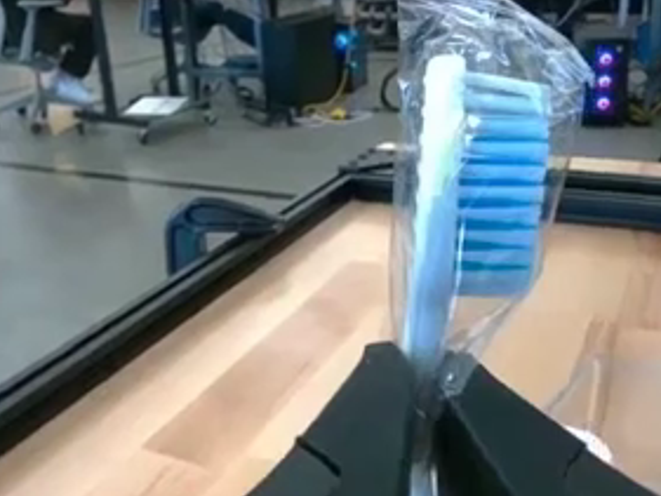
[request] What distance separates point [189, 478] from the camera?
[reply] 0.338 m.
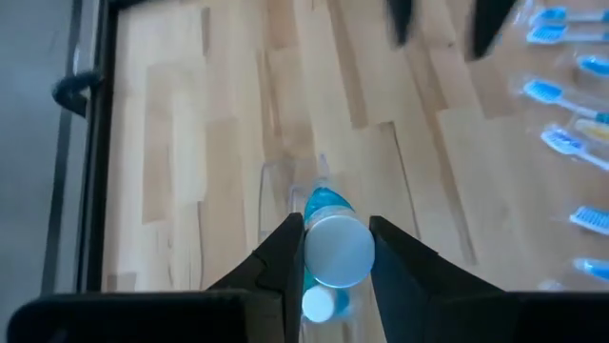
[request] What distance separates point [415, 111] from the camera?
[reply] 0.329 m.
